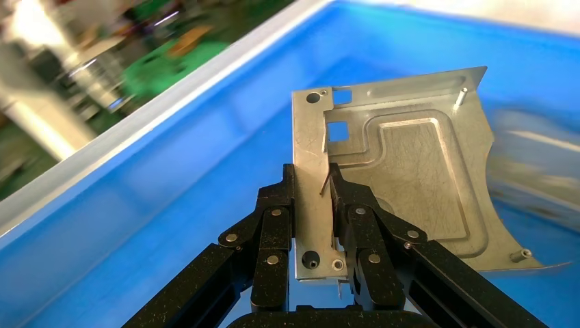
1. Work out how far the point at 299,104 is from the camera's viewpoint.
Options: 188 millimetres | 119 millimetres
188 millimetres
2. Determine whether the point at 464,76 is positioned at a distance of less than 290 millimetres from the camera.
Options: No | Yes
Yes
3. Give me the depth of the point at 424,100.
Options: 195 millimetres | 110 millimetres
195 millimetres
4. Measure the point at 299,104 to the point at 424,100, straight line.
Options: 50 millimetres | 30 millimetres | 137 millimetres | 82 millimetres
82 millimetres
